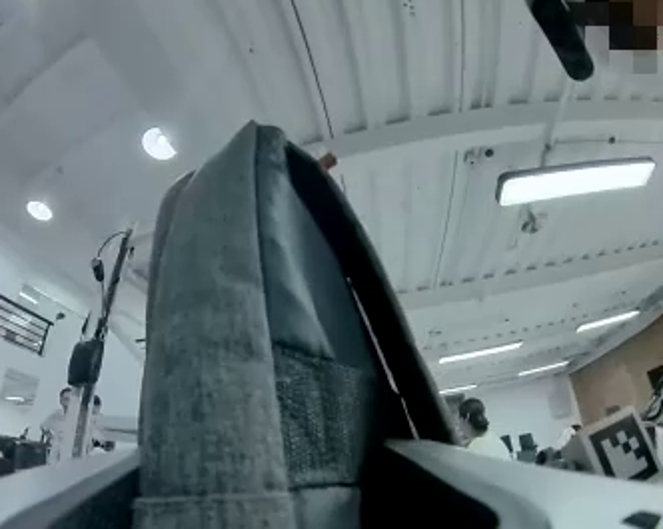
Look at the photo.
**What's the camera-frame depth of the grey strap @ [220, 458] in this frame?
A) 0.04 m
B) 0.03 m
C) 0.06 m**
C

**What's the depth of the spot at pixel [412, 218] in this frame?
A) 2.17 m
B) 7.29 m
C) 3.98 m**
A

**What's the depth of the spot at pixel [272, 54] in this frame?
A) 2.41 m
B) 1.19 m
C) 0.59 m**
B

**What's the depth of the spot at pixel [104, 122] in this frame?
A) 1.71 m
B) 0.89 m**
A

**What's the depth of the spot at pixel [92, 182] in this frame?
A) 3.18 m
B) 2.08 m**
B

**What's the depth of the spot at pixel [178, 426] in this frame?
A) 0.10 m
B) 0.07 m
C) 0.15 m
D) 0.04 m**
B

